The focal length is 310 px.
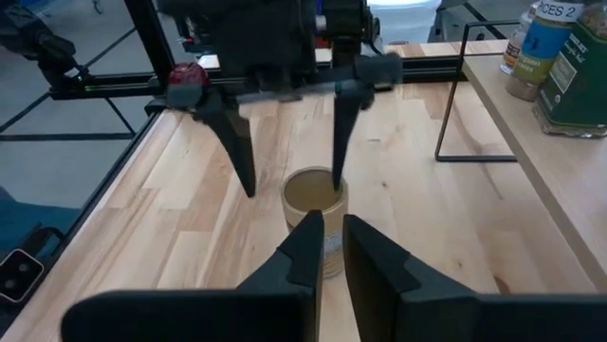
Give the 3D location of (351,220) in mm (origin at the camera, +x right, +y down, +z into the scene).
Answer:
(14, 15, 97)

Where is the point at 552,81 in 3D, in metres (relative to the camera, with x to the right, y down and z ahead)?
(0.190, -0.071, 0.234)

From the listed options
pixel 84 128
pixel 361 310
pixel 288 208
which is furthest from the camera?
pixel 84 128

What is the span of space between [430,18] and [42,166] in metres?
2.240

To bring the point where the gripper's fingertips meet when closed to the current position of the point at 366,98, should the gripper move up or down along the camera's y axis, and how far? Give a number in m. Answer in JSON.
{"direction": "up", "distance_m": 0.073}

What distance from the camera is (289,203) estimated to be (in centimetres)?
26.9

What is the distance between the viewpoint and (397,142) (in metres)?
0.477

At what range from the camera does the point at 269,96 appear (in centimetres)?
24.6

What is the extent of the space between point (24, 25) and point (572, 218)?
2.747ft

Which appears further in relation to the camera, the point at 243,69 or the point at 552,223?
the point at 552,223

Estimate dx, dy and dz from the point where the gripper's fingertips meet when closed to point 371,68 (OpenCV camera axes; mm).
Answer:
(36, -92, 107)

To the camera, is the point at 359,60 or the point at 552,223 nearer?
the point at 359,60

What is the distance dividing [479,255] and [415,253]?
0.220ft

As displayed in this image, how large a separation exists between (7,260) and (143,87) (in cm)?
43.0

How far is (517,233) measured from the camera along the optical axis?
34.6 cm

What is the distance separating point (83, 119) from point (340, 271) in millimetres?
2394

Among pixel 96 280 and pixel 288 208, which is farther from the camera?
pixel 96 280

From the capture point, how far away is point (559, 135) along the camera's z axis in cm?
23.9

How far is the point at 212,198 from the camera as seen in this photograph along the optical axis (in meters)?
0.425

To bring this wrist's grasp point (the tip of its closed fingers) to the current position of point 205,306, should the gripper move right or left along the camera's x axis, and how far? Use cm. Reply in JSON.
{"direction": "left", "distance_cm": 2.2}

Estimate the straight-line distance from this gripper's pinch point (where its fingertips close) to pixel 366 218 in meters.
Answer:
0.279

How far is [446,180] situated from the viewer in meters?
0.412

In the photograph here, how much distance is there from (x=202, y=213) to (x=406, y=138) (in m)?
0.323

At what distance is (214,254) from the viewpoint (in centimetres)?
36.0

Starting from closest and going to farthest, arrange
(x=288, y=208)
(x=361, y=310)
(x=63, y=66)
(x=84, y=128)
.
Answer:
1. (x=361, y=310)
2. (x=288, y=208)
3. (x=63, y=66)
4. (x=84, y=128)

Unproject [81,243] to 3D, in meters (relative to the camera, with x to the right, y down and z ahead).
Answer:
(-0.284, 0.089, 0.386)

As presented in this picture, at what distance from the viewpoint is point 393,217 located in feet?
1.237
